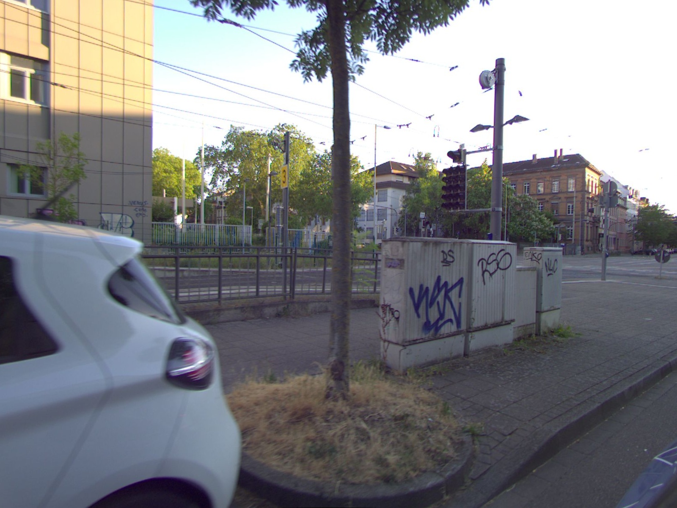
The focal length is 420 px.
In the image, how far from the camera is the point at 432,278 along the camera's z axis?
4659 mm

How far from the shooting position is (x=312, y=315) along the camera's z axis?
763 cm

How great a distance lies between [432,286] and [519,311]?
7.65 feet

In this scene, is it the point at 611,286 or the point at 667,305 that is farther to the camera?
the point at 611,286

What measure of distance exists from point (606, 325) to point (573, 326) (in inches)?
34.0

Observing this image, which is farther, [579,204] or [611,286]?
[579,204]

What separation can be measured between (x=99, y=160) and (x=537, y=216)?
63.0 meters

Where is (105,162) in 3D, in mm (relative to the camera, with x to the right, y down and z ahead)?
(-13001, -4928, 23183)

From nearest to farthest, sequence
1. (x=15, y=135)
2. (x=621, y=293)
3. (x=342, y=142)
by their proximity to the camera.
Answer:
(x=342, y=142) → (x=621, y=293) → (x=15, y=135)

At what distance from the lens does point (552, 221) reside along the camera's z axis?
64931mm

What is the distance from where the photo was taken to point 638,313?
29.8 feet

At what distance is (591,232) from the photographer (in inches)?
3048

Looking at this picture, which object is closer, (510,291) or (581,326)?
(510,291)

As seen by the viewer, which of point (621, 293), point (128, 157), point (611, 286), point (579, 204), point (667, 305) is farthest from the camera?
point (579, 204)

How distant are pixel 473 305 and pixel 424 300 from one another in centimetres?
101

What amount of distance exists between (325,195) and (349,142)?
871 inches

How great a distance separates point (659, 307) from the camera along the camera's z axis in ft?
32.5

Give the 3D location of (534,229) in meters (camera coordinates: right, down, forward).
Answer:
(29.02, -3.53, 62.78)

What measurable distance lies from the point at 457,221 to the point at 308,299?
7499 cm

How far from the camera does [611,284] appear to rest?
15.1 meters

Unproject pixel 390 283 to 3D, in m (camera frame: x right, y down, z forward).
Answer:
(0.56, 0.31, 4.59)

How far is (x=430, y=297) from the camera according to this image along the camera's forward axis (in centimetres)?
465

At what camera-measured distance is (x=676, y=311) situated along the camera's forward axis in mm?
9527
